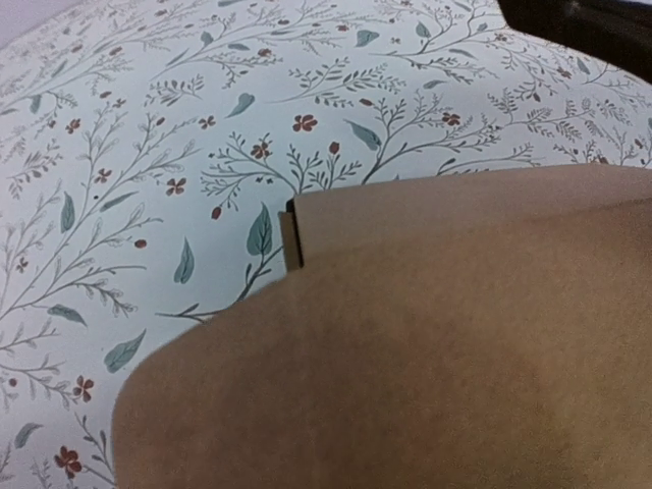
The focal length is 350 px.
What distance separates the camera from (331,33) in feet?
0.895

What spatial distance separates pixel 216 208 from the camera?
7.68 inches

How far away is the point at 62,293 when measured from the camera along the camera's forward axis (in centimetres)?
17.0

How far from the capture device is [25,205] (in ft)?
0.648

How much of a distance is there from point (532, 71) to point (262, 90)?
0.250 meters

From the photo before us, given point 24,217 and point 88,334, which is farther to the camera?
point 24,217

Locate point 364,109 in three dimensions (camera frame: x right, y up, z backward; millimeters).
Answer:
(29, 90, -229)

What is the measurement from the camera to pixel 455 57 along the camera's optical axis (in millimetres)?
263

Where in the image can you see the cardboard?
(428, 337)

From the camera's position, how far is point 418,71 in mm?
250

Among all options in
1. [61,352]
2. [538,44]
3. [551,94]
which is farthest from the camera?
[538,44]

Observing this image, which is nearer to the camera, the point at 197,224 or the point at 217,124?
the point at 197,224

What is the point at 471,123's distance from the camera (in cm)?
22.7

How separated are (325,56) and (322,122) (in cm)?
7.8

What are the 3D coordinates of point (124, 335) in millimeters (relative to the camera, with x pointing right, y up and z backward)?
(-107, -52, -162)

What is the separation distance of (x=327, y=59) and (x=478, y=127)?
0.129m

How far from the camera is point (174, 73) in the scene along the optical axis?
250mm

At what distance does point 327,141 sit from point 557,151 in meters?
0.178
